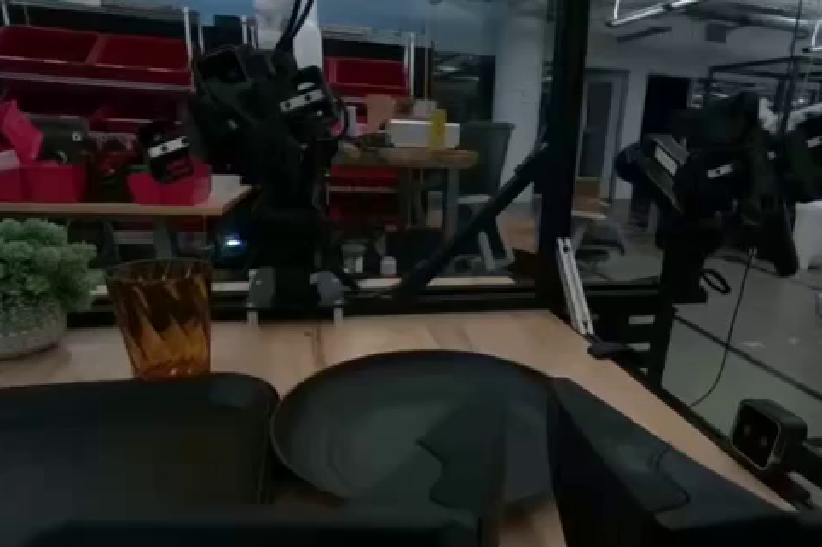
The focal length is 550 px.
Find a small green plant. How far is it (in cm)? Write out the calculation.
Pixel: (9, 263)
Opposite edges: (9, 319), (23, 221)
Span in the image = √((23 − 9)² + (319 − 221)²) = 99 px
Actual span ≈ 10.5 cm
Depth = focal length × actual span ÷ span in the image = 550 × 10.5 ÷ 99 = 58.3 cm
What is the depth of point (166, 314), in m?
0.493
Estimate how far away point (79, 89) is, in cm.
434.4
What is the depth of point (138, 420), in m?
0.449
